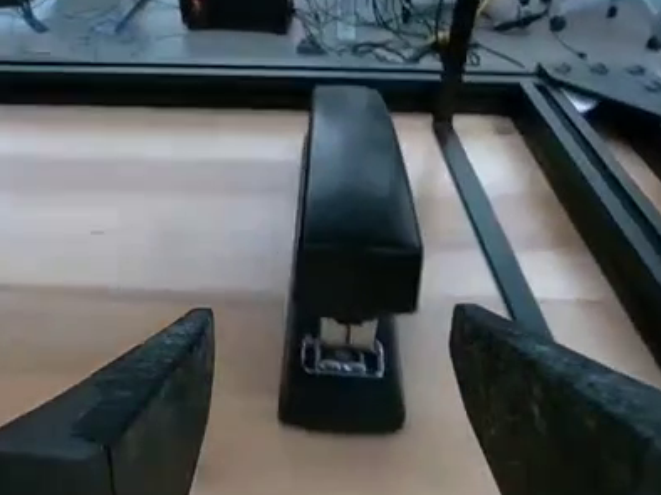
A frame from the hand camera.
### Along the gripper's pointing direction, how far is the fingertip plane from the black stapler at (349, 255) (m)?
0.034

